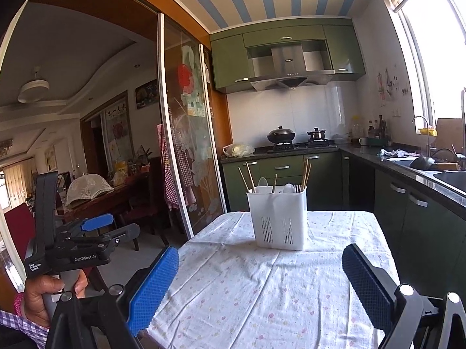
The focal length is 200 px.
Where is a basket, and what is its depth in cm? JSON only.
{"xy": [280, 225], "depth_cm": 49.2}
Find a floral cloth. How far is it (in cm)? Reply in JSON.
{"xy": [276, 324], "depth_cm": 28.7}
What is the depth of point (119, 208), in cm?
226.8
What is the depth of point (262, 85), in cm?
211.8
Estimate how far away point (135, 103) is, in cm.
268.0
